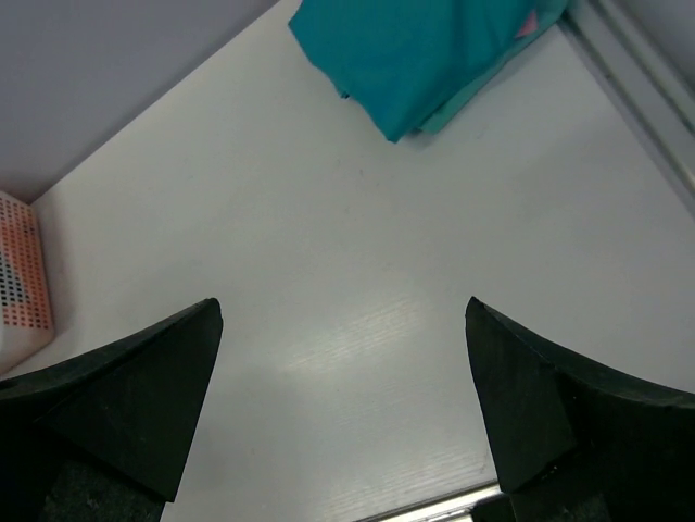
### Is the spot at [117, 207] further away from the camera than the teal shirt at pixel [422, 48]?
Yes.

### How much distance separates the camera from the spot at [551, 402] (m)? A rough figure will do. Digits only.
0.08

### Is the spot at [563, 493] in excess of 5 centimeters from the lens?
Yes.

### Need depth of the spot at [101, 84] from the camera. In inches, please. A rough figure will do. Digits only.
26

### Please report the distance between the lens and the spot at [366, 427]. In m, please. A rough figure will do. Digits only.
0.48

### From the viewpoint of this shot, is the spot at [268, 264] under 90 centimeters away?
Yes.

